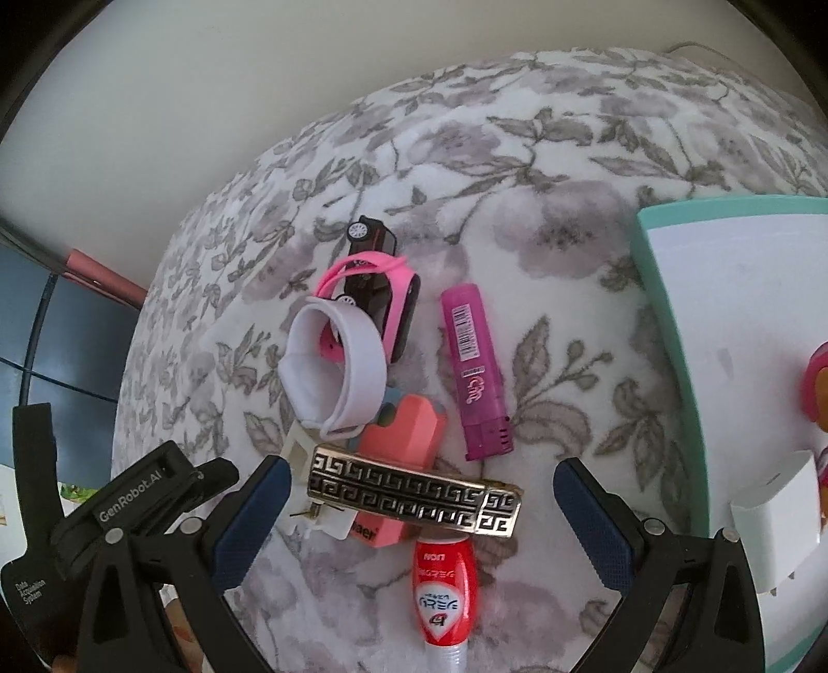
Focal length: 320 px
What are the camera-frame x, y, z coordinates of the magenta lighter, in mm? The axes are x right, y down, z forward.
(23, 3, 131)

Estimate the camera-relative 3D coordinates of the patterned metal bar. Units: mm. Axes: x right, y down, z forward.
(-2, 48, 108)

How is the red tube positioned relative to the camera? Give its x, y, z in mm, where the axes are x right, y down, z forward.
(9, 91, 102)

